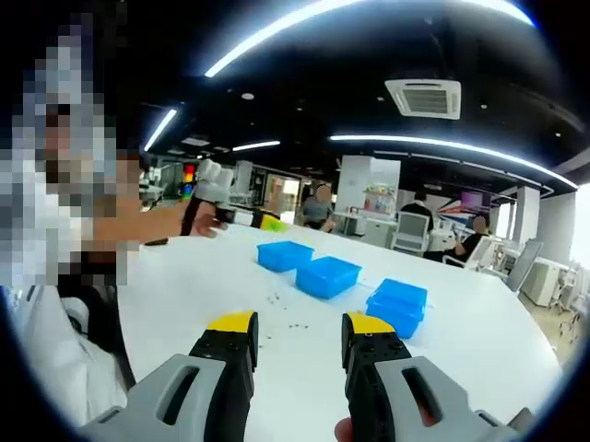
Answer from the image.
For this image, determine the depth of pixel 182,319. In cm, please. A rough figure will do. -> Approximately 27 cm
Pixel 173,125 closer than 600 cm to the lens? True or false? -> True
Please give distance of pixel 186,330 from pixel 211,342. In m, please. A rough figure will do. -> Approximately 0.26 m
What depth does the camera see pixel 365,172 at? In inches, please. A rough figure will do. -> Approximately 182 in
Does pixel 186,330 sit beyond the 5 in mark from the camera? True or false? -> True
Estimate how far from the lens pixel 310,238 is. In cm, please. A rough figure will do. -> Approximately 110 cm
